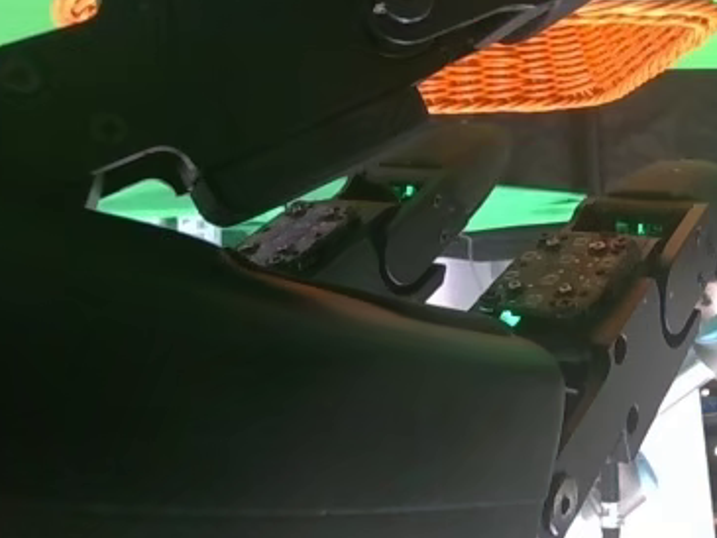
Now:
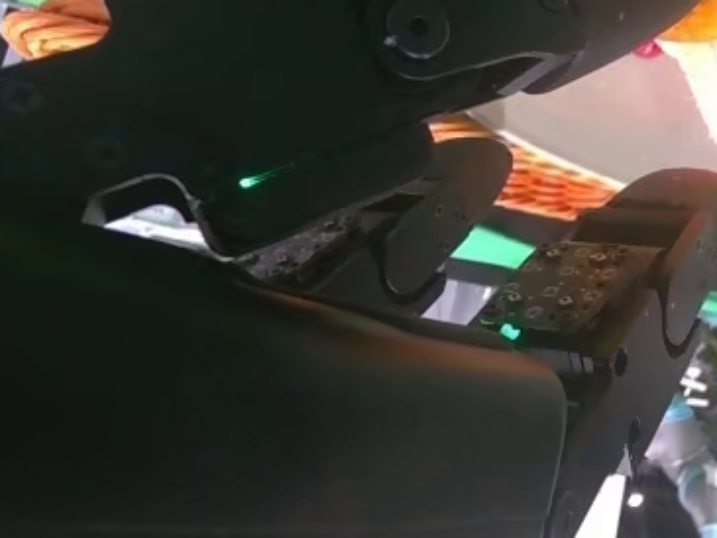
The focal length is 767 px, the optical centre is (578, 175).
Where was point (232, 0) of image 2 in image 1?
on the gripper
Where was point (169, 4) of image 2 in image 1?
on the gripper
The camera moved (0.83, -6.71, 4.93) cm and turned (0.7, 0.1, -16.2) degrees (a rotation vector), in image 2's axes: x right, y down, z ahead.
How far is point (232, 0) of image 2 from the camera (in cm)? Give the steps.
Same point in image 1: it moves with the camera, so can't triangulate
Estimated depth ≈ 6.9 cm
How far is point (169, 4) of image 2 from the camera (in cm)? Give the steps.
Same point in image 1: it moves with the camera, so can't triangulate
Estimated depth ≈ 6.6 cm
